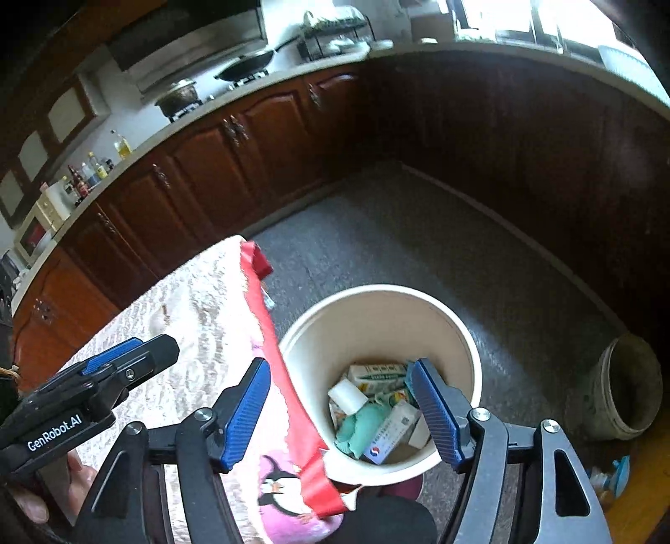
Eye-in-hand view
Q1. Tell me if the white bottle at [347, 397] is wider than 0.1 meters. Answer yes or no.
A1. No

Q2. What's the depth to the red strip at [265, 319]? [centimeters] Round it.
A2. Depth: 33 centimeters.

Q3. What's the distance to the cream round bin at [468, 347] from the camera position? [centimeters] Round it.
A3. 29 centimeters.

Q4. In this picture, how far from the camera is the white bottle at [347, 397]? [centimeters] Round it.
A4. That's 43 centimeters.

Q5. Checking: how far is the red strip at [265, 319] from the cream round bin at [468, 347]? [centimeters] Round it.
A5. 27 centimeters or so.

